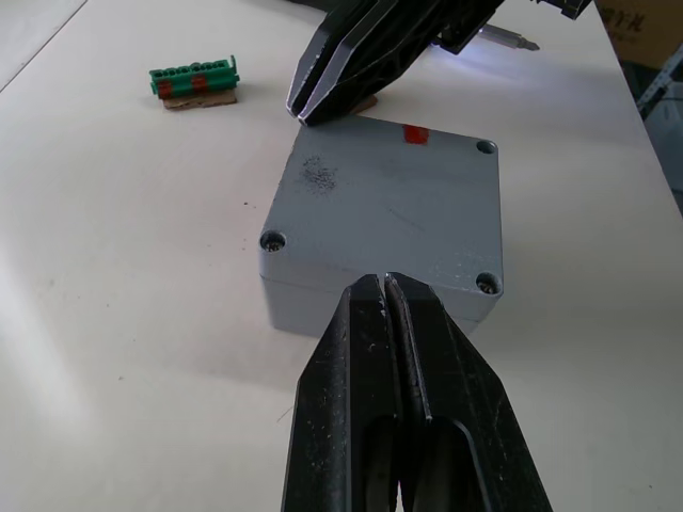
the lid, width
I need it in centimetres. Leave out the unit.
7.6
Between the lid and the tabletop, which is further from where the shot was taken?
tabletop
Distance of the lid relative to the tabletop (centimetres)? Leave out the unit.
11.8
